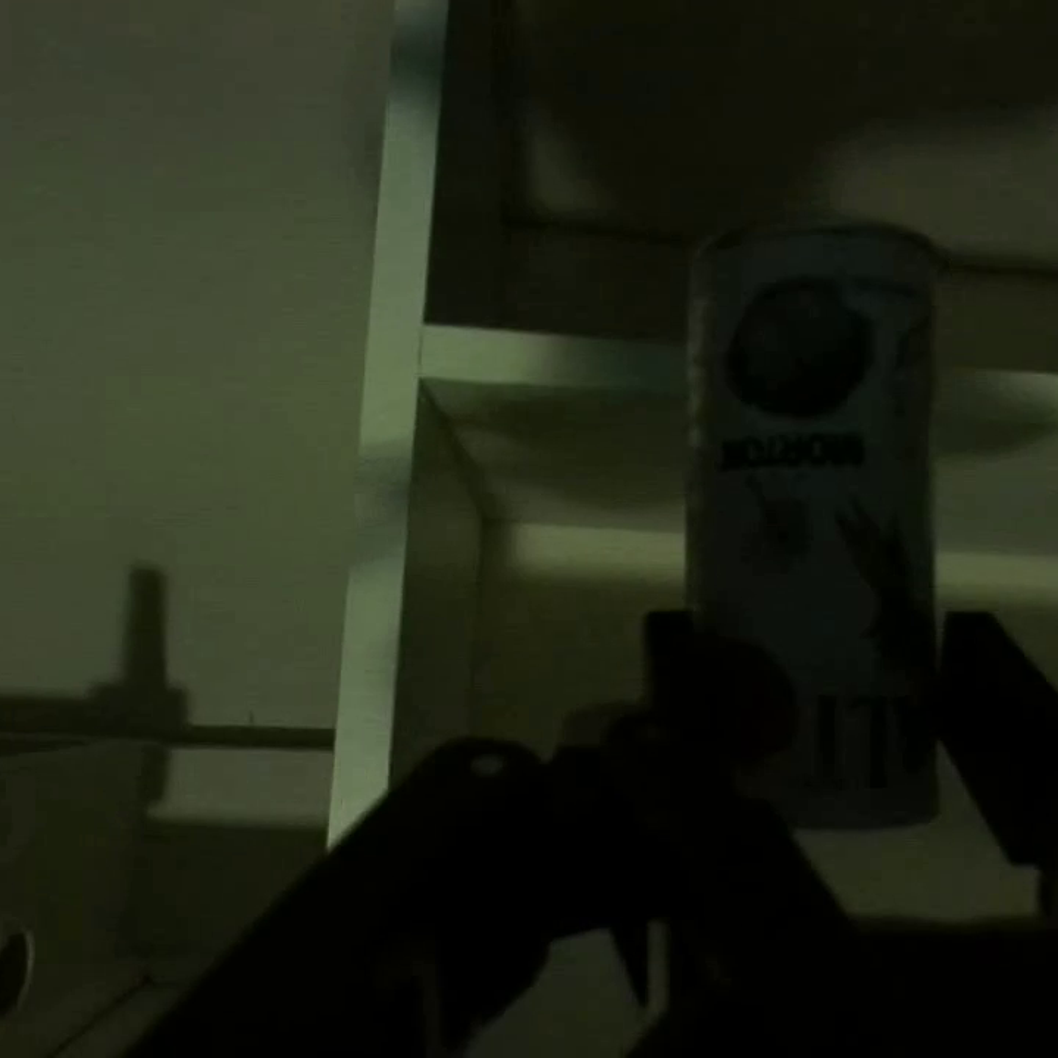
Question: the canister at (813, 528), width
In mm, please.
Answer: 37 millimetres

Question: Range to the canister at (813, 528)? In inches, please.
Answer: 6.1 inches

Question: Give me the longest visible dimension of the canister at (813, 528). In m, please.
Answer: 0.087 metres

